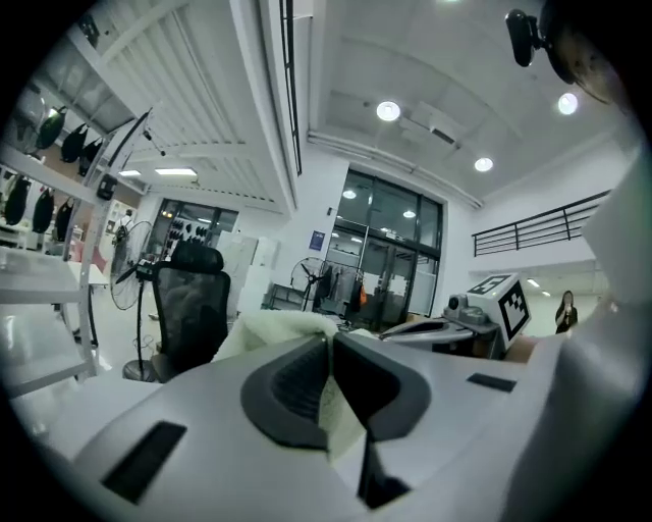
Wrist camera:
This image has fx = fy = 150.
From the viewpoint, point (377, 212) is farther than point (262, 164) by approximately 7.6 feet.
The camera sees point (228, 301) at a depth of 9.1 feet.
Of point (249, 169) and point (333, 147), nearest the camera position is point (249, 169).
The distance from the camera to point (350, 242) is 12.7 feet.
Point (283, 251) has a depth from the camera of 11.3 feet.
